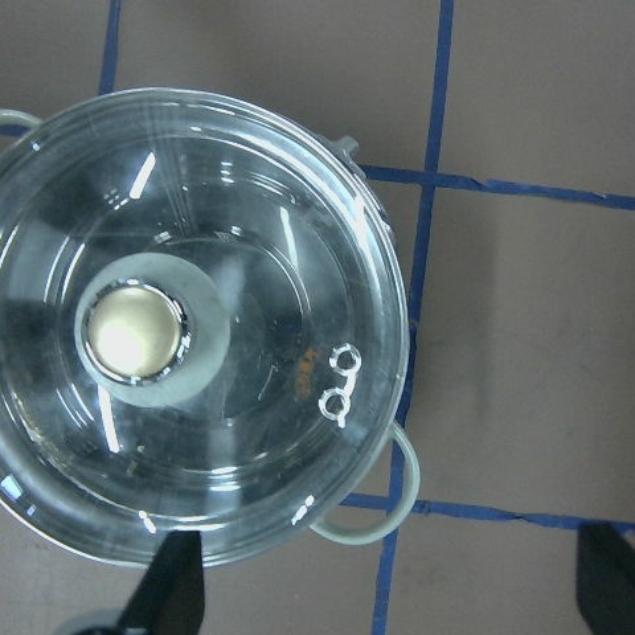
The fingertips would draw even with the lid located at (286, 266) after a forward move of 0.22m.
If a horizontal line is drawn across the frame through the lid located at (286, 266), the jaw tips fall below it.
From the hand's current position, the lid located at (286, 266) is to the left.
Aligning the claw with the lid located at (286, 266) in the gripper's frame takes 0.05m left and 0.07m up.
